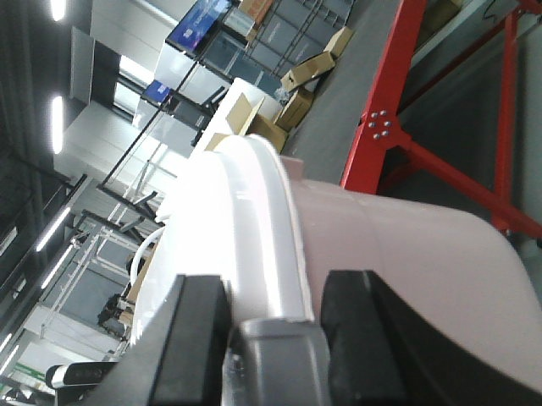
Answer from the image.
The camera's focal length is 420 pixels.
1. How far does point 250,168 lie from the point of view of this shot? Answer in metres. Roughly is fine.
0.15 metres.
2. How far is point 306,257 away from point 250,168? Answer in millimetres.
39 millimetres.
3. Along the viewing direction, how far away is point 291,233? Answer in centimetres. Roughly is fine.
12 centimetres.
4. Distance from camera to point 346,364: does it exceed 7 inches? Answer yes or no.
No.
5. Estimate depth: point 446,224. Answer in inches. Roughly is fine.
6 inches.
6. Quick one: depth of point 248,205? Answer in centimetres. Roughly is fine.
13 centimetres.
